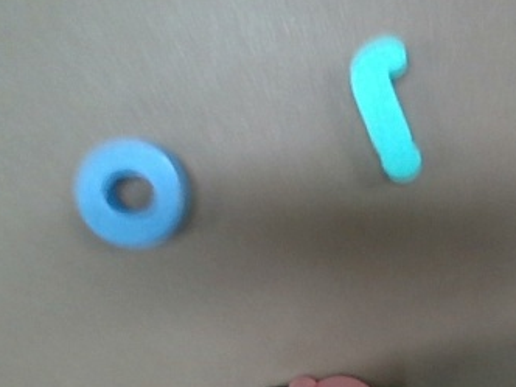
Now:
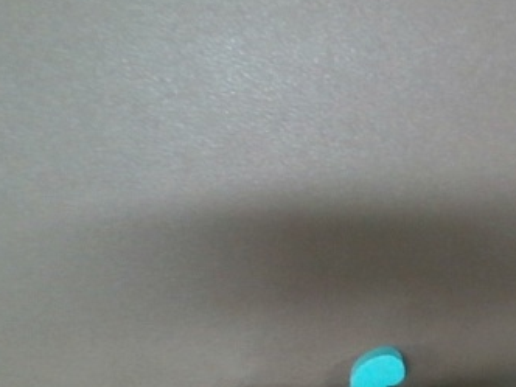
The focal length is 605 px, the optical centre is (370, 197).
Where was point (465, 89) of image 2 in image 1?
out of view
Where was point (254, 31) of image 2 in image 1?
out of view
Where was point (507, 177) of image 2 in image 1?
out of view
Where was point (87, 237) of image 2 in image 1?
out of view
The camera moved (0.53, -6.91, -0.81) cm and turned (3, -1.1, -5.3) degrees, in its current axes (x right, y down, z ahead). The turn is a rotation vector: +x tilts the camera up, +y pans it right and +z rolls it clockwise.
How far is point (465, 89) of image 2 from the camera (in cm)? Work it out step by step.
Match in image 1: out of view, so can't triangulate
Depth by eye ≈ 15.6 cm
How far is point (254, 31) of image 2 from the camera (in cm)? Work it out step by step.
Match in image 1: out of view, so can't triangulate
Depth by eye ≈ 15.3 cm
